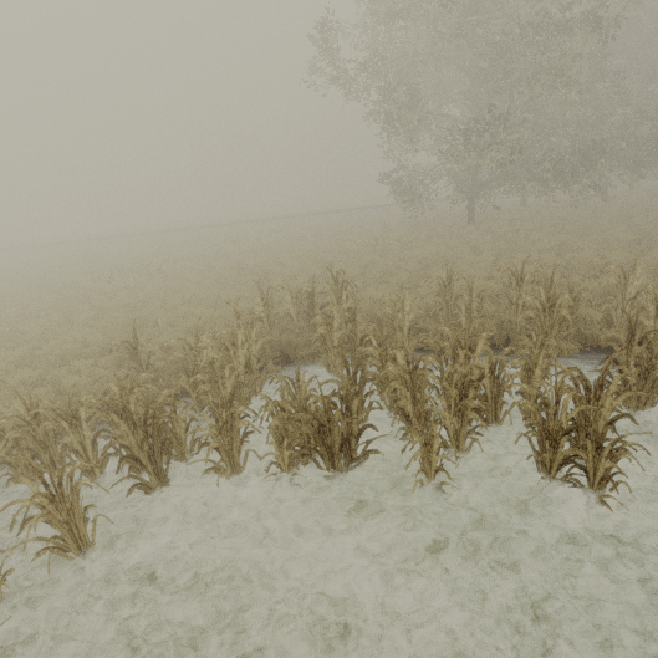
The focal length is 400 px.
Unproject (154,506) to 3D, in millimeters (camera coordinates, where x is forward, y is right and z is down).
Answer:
(6060, -2543, 2613)

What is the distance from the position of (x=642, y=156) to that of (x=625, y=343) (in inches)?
752

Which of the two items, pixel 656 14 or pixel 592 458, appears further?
pixel 656 14

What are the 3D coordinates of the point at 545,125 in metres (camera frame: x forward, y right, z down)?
(18.88, 10.69, -10.07)

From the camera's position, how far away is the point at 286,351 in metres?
9.44

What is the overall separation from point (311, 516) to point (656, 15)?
89.3ft

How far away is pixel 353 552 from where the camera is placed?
503 cm

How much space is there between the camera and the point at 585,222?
18.4m

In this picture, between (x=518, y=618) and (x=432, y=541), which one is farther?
(x=432, y=541)

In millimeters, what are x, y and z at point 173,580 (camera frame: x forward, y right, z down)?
(4995, -1871, 3046)

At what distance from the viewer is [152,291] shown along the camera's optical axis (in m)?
15.4

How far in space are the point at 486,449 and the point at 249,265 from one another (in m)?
14.9

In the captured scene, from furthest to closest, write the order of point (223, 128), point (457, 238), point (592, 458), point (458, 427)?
1. point (223, 128)
2. point (457, 238)
3. point (458, 427)
4. point (592, 458)

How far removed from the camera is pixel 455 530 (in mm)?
5043

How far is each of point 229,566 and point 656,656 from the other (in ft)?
14.8

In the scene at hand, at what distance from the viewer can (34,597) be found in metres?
4.98

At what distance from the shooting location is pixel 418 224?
22.9m

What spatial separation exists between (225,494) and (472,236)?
16.6 metres

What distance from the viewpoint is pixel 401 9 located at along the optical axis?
1559 centimetres

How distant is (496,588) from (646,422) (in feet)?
12.6

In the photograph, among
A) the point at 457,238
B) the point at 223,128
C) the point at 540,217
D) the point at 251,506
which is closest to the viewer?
the point at 251,506

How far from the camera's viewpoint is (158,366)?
923cm
